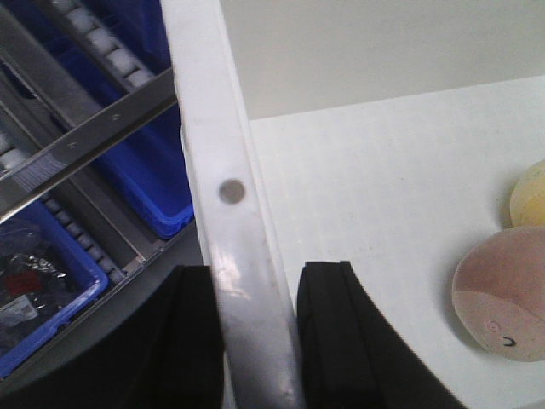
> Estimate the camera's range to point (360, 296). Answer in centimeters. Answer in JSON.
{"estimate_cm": 9.2}
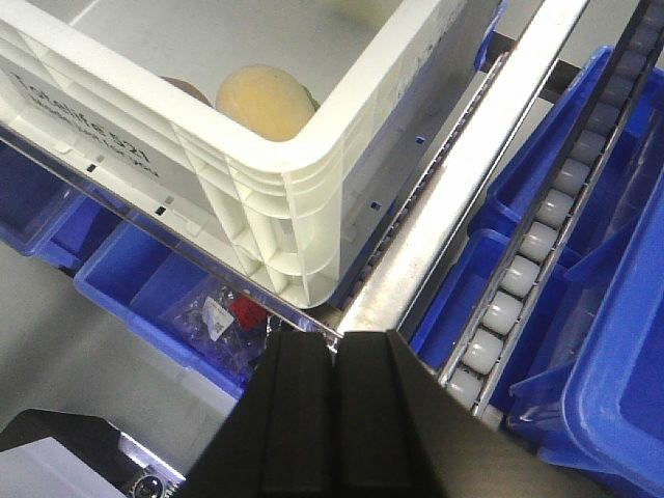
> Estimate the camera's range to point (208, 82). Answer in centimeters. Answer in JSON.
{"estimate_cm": 49.5}
